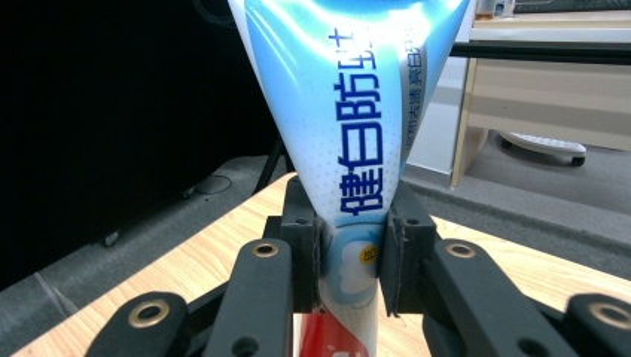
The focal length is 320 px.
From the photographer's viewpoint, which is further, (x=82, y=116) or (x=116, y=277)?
(x=116, y=277)

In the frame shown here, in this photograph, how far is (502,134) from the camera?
1.853 metres

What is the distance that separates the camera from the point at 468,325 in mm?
54

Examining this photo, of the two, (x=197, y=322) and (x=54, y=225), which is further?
(x=54, y=225)

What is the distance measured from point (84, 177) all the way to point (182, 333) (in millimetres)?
1409

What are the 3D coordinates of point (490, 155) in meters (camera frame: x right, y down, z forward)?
(0.974, -0.127, 1.788)

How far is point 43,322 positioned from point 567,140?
2.007 m

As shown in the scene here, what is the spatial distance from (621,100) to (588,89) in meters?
0.094

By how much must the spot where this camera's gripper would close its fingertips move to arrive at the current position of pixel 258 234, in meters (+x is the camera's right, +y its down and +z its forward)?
(-0.092, 0.075, 0.361)

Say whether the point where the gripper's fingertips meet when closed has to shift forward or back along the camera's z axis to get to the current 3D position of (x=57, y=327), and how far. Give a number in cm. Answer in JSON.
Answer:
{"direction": "forward", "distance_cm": 24.9}

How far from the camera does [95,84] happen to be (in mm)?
1106

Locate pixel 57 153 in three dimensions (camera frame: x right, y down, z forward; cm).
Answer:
(-87.6, -8.3, 109.2)

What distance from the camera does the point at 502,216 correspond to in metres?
1.355

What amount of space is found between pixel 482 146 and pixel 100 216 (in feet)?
6.384

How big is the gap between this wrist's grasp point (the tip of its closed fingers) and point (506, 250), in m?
0.381

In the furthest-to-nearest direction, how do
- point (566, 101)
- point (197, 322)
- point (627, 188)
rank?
point (627, 188), point (566, 101), point (197, 322)

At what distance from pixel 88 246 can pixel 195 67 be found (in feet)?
3.055

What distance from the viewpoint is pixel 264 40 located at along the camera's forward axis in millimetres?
69

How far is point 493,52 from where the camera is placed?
95.0 cm

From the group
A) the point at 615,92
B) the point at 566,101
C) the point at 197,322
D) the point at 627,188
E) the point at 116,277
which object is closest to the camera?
the point at 197,322

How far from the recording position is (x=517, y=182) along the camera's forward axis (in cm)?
154.7

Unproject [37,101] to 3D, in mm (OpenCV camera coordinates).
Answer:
(-858, -237, 994)

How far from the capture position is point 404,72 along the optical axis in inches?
2.77

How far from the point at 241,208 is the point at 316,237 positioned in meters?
0.469

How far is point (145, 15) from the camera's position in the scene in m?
1.148

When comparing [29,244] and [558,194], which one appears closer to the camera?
[29,244]

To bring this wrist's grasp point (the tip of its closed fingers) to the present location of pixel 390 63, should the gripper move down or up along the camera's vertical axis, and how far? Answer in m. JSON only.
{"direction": "up", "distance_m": 0.031}
